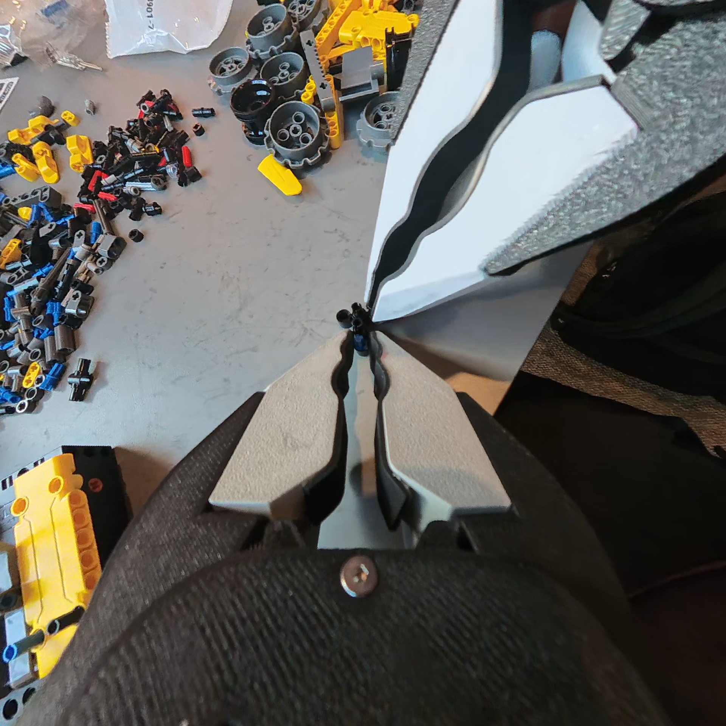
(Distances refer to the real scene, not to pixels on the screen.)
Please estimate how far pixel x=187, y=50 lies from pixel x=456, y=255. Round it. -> Measured in 3D, the distance from pixel x=187, y=50 to pixel x=456, y=255 is 30 centimetres.
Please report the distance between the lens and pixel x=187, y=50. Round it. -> Pixel x=187, y=50 has a depth from the camera of 24 centimetres.
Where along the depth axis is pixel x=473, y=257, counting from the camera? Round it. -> The camera sees pixel x=473, y=257 at a depth of 9 centimetres.
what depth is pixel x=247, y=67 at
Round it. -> Seen from the camera, pixel x=247, y=67 lies at a depth of 21 centimetres.
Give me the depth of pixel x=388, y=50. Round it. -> From the viewpoint of this photo, pixel x=388, y=50 is 17 centimetres away.
